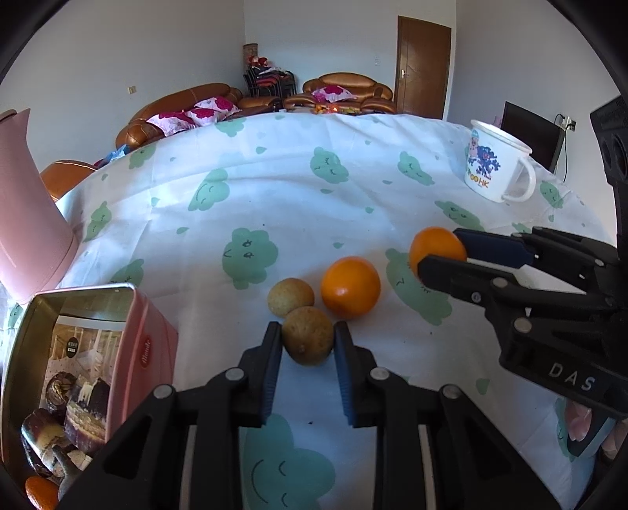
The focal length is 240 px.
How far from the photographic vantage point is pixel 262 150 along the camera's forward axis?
272 mm

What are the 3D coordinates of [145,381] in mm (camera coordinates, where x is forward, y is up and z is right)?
(89, -56, -80)

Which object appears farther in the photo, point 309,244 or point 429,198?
point 429,198

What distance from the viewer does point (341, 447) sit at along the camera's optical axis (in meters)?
0.092

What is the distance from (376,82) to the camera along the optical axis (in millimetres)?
2713

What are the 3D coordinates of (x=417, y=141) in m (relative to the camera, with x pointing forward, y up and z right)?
(0.292, 0.188, 0.162)

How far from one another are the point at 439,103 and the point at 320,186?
4347 mm

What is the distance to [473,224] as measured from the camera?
0.670 feet

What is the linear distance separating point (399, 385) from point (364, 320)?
72mm

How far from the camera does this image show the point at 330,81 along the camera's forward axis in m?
2.760

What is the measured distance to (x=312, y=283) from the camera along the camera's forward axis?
162 mm

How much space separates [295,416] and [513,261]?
0.493 ft

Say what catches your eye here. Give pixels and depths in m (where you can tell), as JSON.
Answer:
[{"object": "pink tin", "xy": [151, 345], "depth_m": 0.103}, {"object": "small brown fruit", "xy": [308, 341], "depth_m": 0.104}, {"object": "orange", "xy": [39, 492]}]

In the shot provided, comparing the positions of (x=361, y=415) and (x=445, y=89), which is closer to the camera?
(x=361, y=415)

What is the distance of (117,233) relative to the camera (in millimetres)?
210

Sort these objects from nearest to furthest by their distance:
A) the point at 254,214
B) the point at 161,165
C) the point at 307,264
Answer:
1. the point at 307,264
2. the point at 254,214
3. the point at 161,165

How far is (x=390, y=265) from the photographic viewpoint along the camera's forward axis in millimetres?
172

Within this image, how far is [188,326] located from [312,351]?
0.087m
